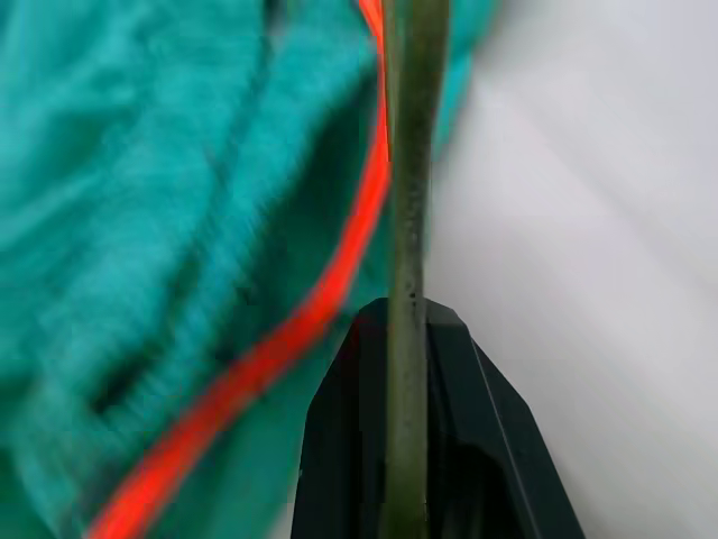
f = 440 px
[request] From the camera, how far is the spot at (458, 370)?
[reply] roughly 67 mm
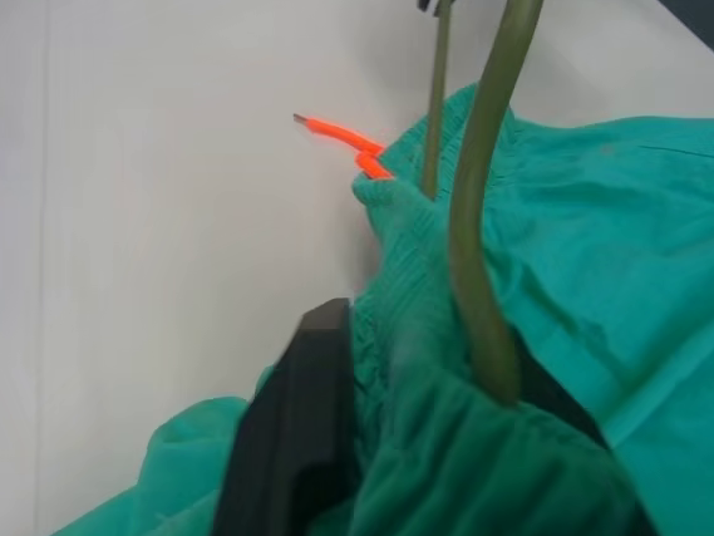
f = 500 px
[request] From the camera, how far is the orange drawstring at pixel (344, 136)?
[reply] roughly 268 mm
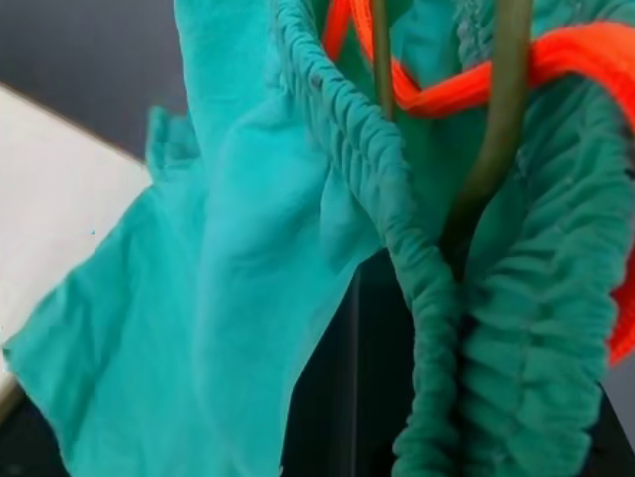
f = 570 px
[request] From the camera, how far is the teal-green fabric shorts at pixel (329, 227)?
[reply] roughly 101 mm
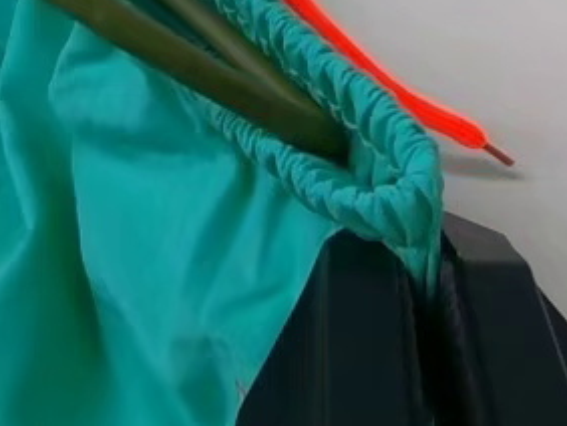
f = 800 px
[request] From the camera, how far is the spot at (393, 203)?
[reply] roughly 77 mm
